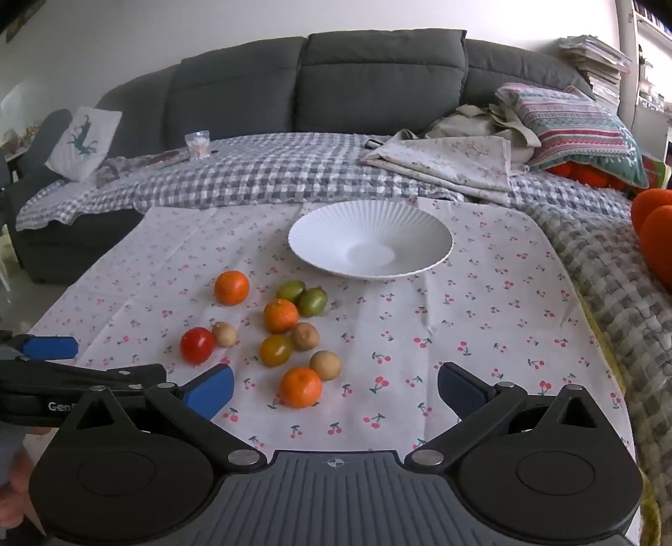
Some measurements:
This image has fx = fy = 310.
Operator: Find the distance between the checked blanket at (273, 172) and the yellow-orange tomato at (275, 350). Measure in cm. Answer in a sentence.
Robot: Measured in 3D, the distance from the checked blanket at (273, 172) to the yellow-orange tomato at (275, 350) is 44.4 centimeters.
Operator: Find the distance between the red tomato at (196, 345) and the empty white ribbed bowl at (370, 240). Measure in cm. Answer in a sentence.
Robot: Measured in 3D, the distance from the red tomato at (196, 345) to the empty white ribbed bowl at (370, 240) is 28.4 centimeters.
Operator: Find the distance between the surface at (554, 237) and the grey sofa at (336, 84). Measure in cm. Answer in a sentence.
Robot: Measured in 3D, the distance from the surface at (554, 237) to the grey sofa at (336, 84) is 87.7 centimeters.
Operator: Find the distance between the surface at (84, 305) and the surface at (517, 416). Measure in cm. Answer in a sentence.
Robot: Measured in 3D, the distance from the surface at (84, 305) to the surface at (517, 416) is 54.1 centimeters.
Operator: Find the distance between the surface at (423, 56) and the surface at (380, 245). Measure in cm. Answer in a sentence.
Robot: Measured in 3D, the distance from the surface at (423, 56) to the surface at (380, 245) is 83.9 centimeters.
